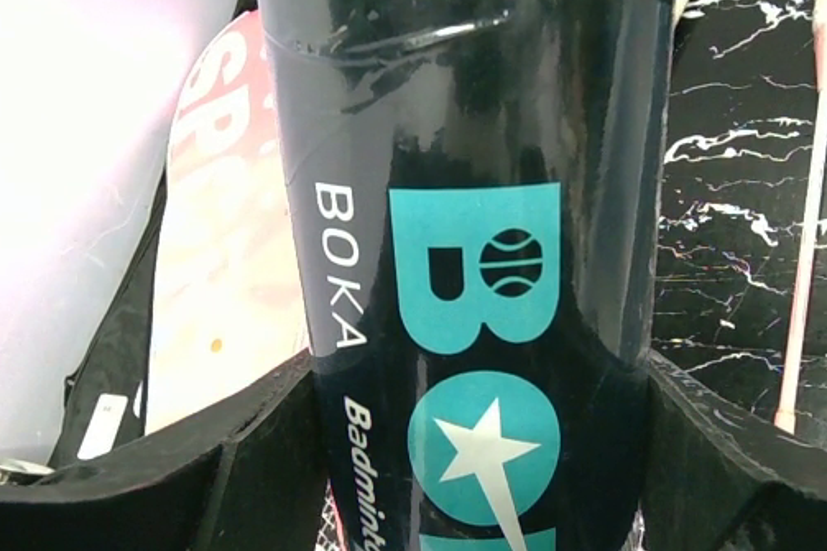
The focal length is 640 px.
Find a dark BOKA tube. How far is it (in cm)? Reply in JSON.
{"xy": [467, 32], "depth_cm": 8.0}
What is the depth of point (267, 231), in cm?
55.0
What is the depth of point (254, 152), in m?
0.61
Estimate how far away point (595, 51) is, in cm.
8.5
